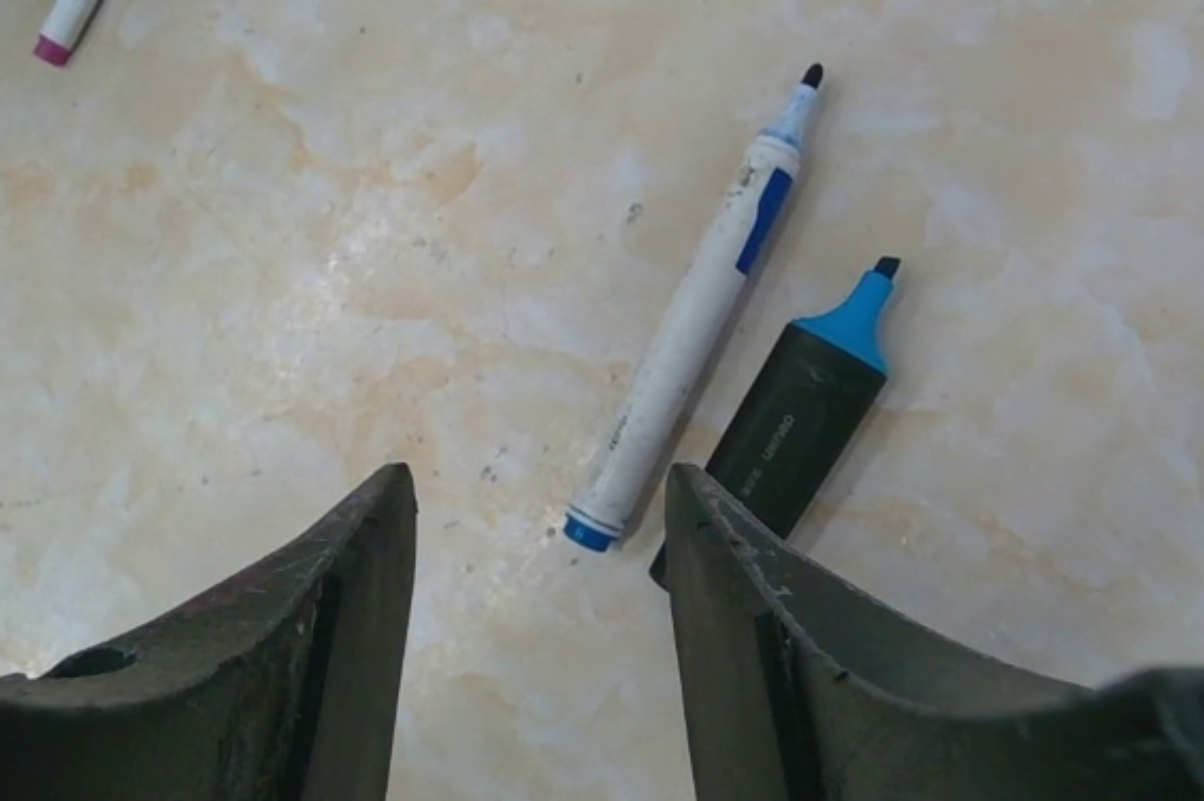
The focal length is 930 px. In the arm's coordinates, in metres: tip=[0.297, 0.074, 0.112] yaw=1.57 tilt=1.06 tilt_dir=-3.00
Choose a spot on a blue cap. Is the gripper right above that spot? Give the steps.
Blue cap: pixel (580, 533)
Spot straight below the gripper: (637, 500)
Error right in the image: about -0.015 m
Error up in the image: about -0.009 m
Image right, in the arm's axes = (cos(yaw), sin(yaw)) = (cos(1.57), sin(1.57)) = (0.001, 1.000)
Image up, in the arm's axes = (-sin(yaw), cos(yaw)) = (-1.000, 0.001)
Move = error right * image right + error up * image up = -0.015 * (0.001, 1.000) + (-0.009) * (-1.000, 0.001) = (0.009, -0.015) m
New position = tip + move = (0.297, 0.074) + (0.009, -0.015) = (0.306, 0.059) m
Length of the move = sqrt(0.009^2 + (-0.015)^2) = 0.017 m
Lined up (within 0.02 m)? 0.017 < 0.02, so yes
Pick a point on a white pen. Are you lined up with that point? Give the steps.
White pen: pixel (623, 469)
Spot straight below the gripper: (637, 500)
Error right in the image: about -0.003 m
Error up in the image: about 0.007 m
Image right, in the arm's axes = (cos(yaw), sin(yaw)) = (cos(1.57), sin(1.57)) = (0.001, 1.000)
Image up, in the arm's axes = (-sin(yaw), cos(yaw)) = (-1.000, 0.001)
Move = error right * image right + error up * image up = -0.003 * (0.001, 1.000) + 0.007 * (-1.000, 0.001) = (-0.007, -0.003) m
New position = tip + move = (0.297, 0.074) + (-0.007, -0.003) = (0.290, 0.071) m
Length of the move = sqrt((-0.007)^2 + (-0.003)^2) = 0.008 m
Lined up (within 0.02 m)? 0.008 < 0.02, so yes
